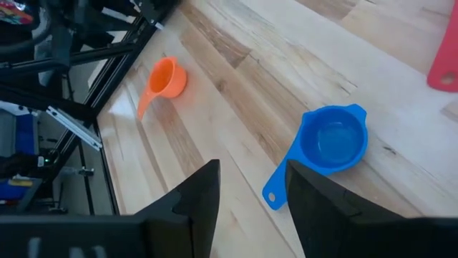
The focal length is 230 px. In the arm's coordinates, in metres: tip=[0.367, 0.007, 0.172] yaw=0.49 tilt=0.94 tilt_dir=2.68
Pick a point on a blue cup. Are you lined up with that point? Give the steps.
Blue cup: pixel (328, 147)
Spot straight below the gripper: (348, 197)
Offset right in the image ≈ -0.011 m
Offset up in the image ≈ 0.054 m
Image right, in the arm's axes = (cos(yaw), sin(yaw)) = (cos(0.49), sin(0.49)) = (0.882, 0.471)
Image up, in the arm's axes = (-sin(yaw), cos(yaw)) = (-0.471, 0.882)
Move = offset right × image right + offset up × image up = -0.011 × (0.882, 0.471) + 0.054 × (-0.471, 0.882) = (-0.035, 0.042) m
Goal = tip + move = (0.367, 0.007) + (-0.035, 0.042) = (0.332, 0.049) m
Distance to move = √((-0.035)² + 0.042²) = 0.055 m
Lined up (within 0.02 m)? 0.055 ≥ 0.02, so no
